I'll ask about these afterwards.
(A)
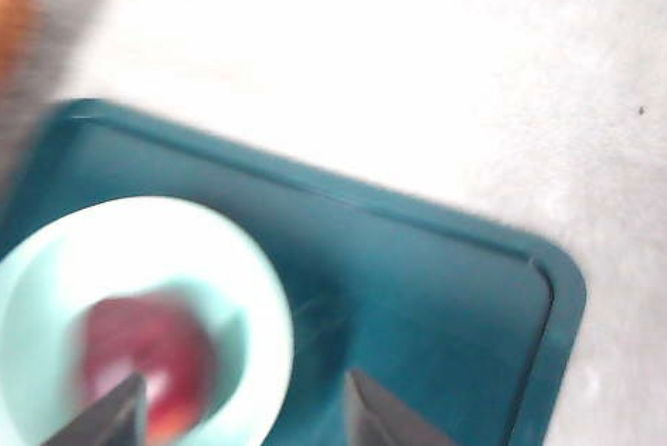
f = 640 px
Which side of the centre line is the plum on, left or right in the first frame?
left
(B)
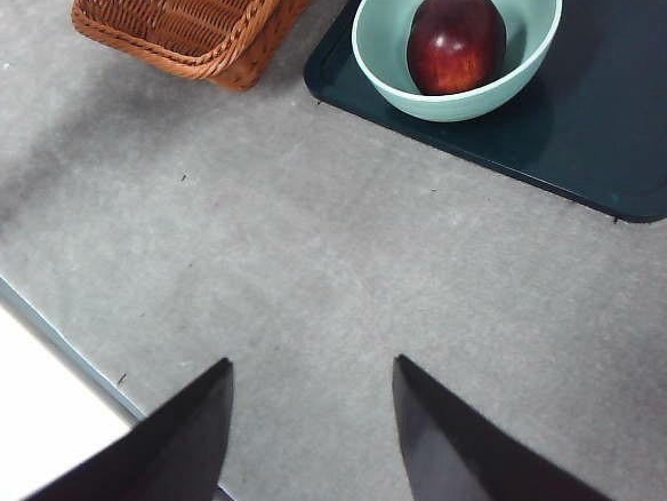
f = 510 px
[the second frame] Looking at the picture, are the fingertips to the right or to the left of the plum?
left
